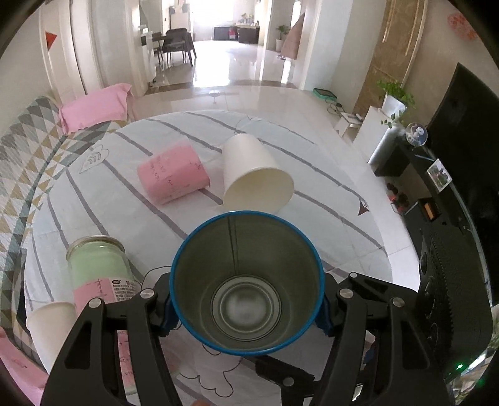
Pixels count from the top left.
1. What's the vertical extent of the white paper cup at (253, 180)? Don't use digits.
sixty-seven millimetres
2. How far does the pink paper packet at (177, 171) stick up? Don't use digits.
fifty-six millimetres
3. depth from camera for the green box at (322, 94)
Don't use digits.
two thousand one hundred forty-seven millimetres
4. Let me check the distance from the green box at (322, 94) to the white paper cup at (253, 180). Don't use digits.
two thousand six hundred ninety millimetres
